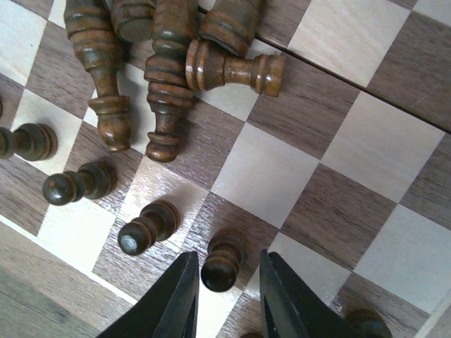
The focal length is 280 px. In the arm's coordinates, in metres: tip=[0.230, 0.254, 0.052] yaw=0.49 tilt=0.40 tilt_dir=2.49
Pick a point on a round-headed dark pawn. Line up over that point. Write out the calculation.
Round-headed dark pawn: pixel (227, 248)
Where the gripper would land: (228, 268)
Offset right in the image ~ -0.001 m
Offset up in the image ~ 0.005 m
Image right, in the arm's axes = (cos(yaw), sin(yaw)) = (cos(0.49), sin(0.49)) = (0.882, 0.471)
Image up, in the arm's axes = (-sin(yaw), cos(yaw)) = (-0.471, 0.882)
Move = offset right * image right + offset up * image up = -0.001 * (0.882, 0.471) + 0.005 * (-0.471, 0.882) = (-0.003, 0.004) m
Target = tip + move = (0.230, 0.254) + (-0.003, 0.004) = (0.227, 0.258) m
Distance to move = sqrt((-0.003)**2 + 0.004**2) = 0.005 m
Lined up before the move (within 0.02 m)? 0.005 < 0.02, so yes
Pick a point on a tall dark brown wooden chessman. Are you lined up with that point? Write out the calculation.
Tall dark brown wooden chessman: pixel (174, 28)
Where the gripper would land: (228, 268)
Offset right in the image ~ -0.017 m
Offset up in the image ~ 0.079 m
Image right, in the arm's axes = (cos(yaw), sin(yaw)) = (cos(0.49), sin(0.49)) = (0.882, 0.471)
Image up, in the arm's axes = (-sin(yaw), cos(yaw)) = (-0.471, 0.882)
Move = offset right * image right + offset up * image up = -0.017 * (0.882, 0.471) + 0.079 * (-0.471, 0.882) = (-0.052, 0.062) m
Target = tip + move = (0.230, 0.254) + (-0.052, 0.062) = (0.178, 0.316) m
Distance to move = sqrt((-0.052)**2 + 0.062**2) = 0.081 m
Lined up (within 0.02 m)? 0.081 >= 0.02, so no
